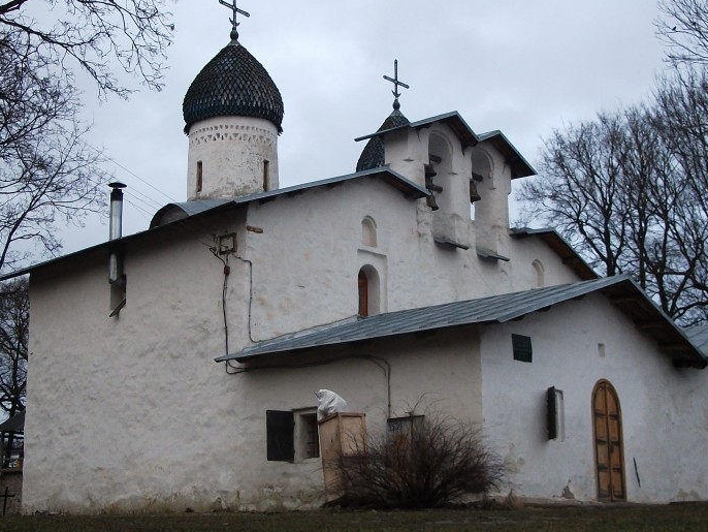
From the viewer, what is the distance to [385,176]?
21.0 m

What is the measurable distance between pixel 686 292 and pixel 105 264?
16.9 metres

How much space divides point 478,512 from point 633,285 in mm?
6748

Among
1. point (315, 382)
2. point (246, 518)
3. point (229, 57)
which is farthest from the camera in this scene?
point (229, 57)

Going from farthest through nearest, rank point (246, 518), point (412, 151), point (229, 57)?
point (229, 57) → point (412, 151) → point (246, 518)

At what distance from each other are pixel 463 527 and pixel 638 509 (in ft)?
14.9

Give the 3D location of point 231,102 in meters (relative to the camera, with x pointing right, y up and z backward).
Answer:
(-2.74, 3.66, -25.26)

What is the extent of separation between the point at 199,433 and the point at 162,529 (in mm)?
8674

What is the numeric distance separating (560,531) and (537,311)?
7.33 metres

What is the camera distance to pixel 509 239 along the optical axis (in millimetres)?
23961

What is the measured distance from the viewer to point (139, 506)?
19.8 m

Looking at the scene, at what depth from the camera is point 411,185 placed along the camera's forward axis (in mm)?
21167

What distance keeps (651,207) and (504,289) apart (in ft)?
33.7

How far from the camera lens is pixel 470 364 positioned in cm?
1601

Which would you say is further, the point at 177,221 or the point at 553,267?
the point at 553,267

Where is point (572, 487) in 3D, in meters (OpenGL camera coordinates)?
(3.34, -3.38, -17.10)

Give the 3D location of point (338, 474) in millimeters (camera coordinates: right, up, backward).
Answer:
(-223, -2907, -15626)

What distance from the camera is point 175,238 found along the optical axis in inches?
789

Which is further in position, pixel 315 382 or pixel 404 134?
pixel 404 134

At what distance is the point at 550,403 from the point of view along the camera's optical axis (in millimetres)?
16805

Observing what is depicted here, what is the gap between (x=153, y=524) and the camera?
11498 mm

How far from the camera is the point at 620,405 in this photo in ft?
61.4
